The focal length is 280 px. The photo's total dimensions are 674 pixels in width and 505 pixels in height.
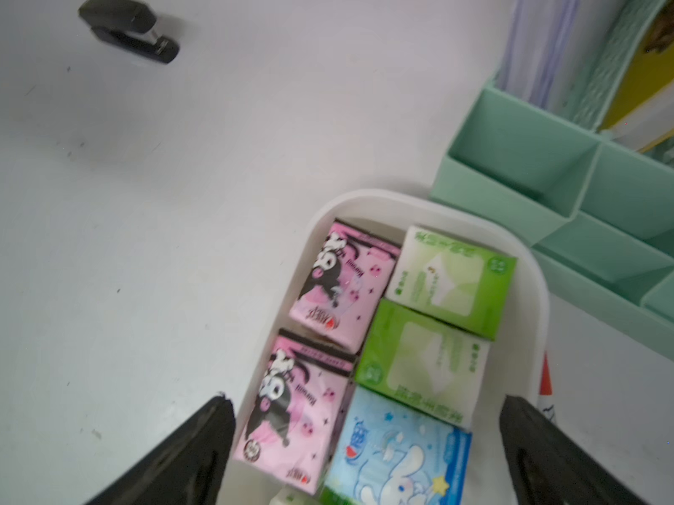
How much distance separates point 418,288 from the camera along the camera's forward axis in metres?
0.178

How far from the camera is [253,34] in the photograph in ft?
1.131

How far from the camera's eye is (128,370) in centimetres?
24.4

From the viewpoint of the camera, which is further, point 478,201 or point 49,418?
point 49,418

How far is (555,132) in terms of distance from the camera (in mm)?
177

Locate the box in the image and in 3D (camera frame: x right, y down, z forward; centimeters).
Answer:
(392, 199), at (4.0, -3.5, 19.5)

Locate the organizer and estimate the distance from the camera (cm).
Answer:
[611,209], 19.5 cm

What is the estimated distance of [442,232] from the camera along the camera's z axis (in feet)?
0.629

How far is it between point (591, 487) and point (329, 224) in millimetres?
170

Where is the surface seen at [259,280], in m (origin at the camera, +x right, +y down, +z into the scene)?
(-0.067, 0.023, 0.255)

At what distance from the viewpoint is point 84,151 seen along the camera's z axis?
1.032ft

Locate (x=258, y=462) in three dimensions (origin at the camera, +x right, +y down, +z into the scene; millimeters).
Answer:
(-43, 109, 162)

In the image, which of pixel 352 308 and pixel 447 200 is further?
pixel 447 200

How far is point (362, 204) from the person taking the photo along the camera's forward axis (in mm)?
200

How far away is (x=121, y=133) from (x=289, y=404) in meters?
0.320

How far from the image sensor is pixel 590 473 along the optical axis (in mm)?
59

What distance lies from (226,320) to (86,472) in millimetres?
136

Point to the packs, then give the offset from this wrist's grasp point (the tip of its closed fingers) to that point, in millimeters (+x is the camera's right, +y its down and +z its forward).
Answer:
[428,367], offset (46, 13, 69)

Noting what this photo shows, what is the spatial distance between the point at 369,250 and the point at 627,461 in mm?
235
